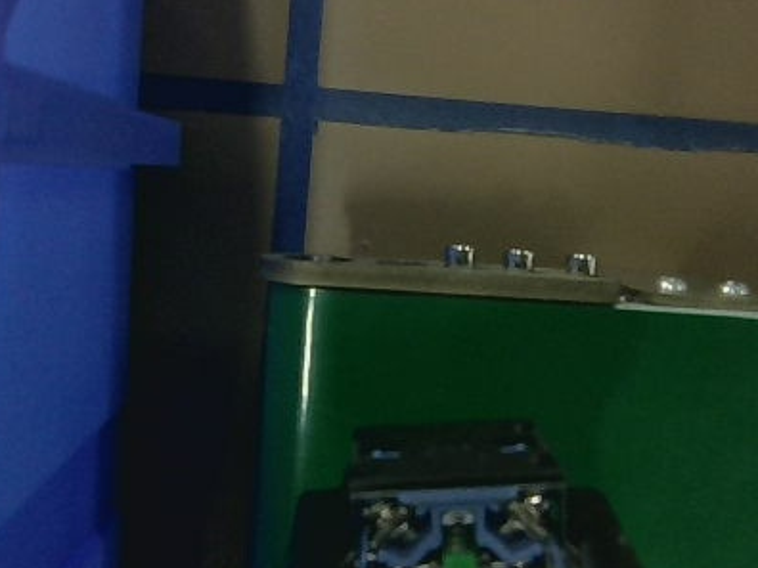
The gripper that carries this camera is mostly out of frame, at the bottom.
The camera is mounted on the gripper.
wrist-cam end effector alignment to the blue bin at x=23, y=129: 0.071m to the left / 0.075m up.
